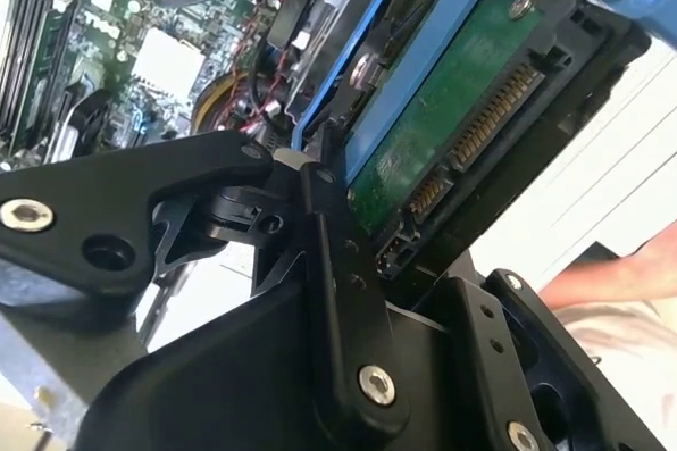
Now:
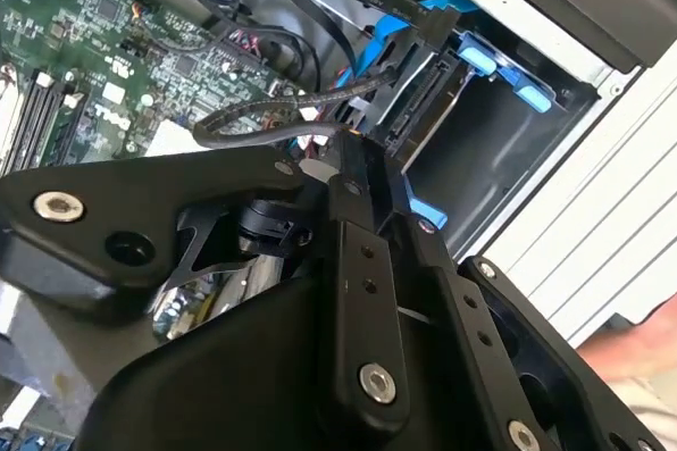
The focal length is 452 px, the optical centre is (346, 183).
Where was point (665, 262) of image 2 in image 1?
[650, 186]
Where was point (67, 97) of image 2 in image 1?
[56, 0]
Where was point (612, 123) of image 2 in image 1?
hidden
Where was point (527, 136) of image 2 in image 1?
hidden
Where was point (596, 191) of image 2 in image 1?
hidden
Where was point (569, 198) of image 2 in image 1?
hidden
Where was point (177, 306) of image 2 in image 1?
hidden
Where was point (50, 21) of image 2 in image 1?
out of view
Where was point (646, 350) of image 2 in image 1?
[632, 280]
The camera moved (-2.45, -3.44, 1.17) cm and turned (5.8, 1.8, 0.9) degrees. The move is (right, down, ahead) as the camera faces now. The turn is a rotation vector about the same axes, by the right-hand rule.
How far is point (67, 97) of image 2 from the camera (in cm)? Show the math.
In image 1: (56, 0)
Lens distortion: small
Corrected for the turn = (56, 0) rotated by (-5.8, -1.8, -0.9) degrees = (44, 53)
Shift in y = 53 - 97 = -44 px
Pixels from centre = 53 - 183 = -130 px
Depth = (focal length * move down - pixels from centre * move ahead) / shift = (452 * (-3.44) - (-130) * 1.17) / (-44) = (-1554.88 - (-152.1)) / (-44) = -1402.78 / (-44) = 31.9 cm
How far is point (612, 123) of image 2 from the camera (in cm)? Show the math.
In image 1: hidden, so can't triangulate
Depth ≈ 36.4 cm
